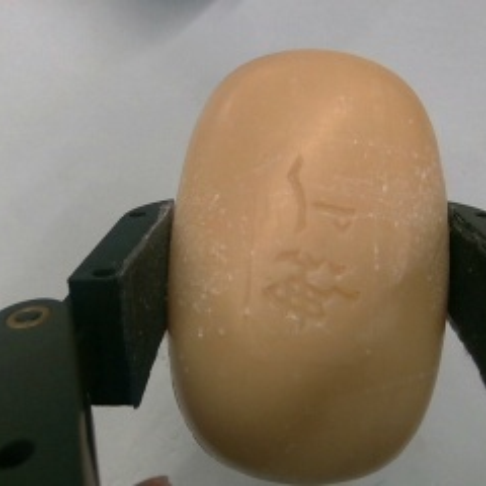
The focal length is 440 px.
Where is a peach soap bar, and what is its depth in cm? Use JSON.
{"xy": [308, 294], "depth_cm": 7.7}
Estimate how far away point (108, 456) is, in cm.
16.8
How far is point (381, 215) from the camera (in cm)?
8.1
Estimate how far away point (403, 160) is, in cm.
8.5
